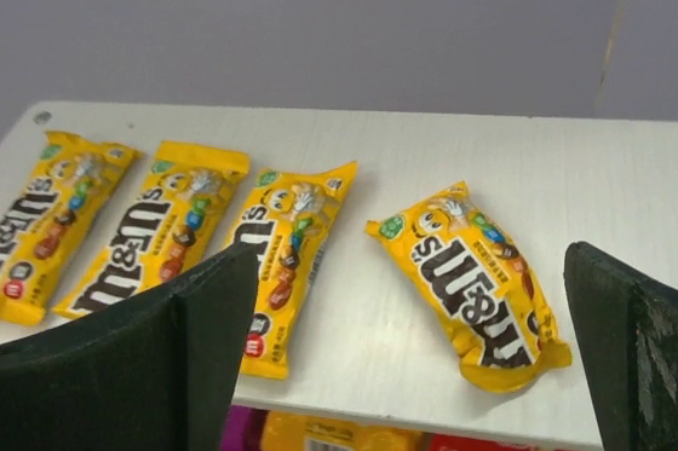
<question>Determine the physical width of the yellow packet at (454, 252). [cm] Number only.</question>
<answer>4.8</answer>
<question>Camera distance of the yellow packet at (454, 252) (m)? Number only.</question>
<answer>0.259</answer>
